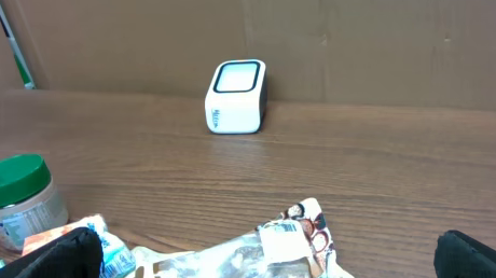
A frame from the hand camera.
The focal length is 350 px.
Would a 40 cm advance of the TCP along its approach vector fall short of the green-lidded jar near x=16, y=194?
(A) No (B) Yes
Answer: (A) No
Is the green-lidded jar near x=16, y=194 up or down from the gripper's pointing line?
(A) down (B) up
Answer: (A) down
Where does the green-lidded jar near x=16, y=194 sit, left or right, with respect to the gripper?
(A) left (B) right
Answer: (A) left
